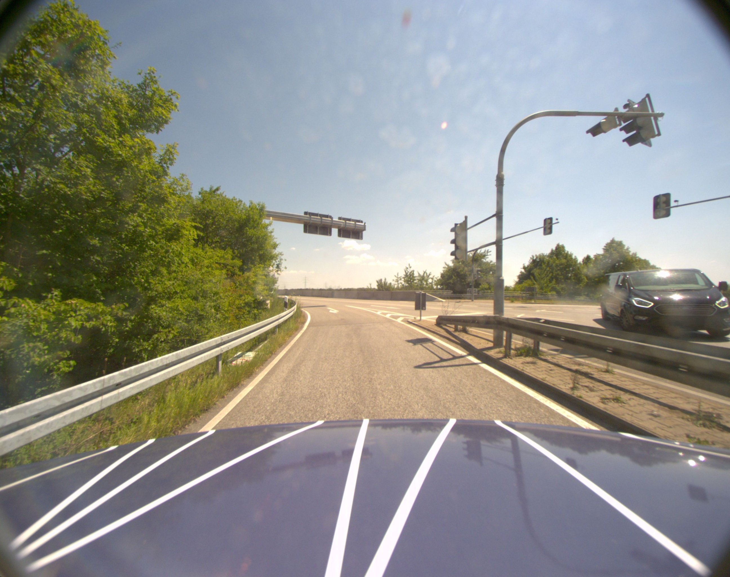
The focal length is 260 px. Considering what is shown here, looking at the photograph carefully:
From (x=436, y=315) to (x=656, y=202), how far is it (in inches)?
564

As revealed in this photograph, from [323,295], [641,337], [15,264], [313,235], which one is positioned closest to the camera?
[15,264]

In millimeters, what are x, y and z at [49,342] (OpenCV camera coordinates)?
(-3158, 506, 2555)

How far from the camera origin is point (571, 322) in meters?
10.9

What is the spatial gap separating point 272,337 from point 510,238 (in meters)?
22.5

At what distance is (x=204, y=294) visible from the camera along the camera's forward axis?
6.77 meters

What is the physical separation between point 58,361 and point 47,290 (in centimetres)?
170

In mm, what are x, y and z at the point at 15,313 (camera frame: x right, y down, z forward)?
(-3825, 241, 2798)

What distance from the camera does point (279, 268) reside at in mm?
16411

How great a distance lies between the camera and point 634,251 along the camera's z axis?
31126 millimetres

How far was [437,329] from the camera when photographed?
9.30m

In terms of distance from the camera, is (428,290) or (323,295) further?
(323,295)

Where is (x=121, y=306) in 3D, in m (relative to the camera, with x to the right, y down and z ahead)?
(-4.48, 0.29, 4.70)

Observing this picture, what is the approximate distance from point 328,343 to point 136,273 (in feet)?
16.4

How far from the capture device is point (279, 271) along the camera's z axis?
1633cm

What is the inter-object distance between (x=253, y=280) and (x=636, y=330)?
14.7 meters

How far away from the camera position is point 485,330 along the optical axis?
18.9 ft

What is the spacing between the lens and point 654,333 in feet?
26.9

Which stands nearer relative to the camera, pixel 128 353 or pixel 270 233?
pixel 128 353

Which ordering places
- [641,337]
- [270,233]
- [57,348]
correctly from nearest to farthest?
[57,348] → [641,337] → [270,233]

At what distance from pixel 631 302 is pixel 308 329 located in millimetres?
11144

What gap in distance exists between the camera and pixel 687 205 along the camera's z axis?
13.4 metres

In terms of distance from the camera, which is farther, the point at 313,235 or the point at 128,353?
the point at 313,235
